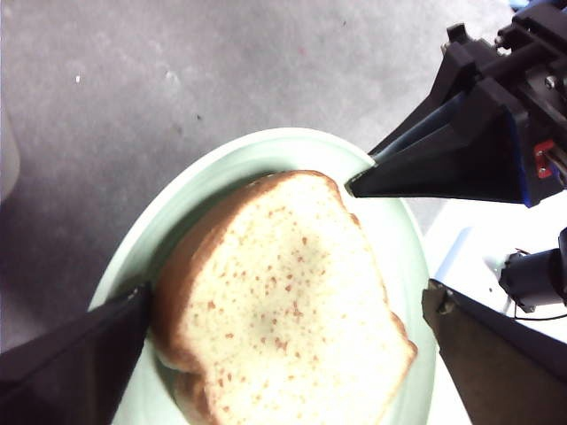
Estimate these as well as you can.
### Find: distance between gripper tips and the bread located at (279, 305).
11 mm

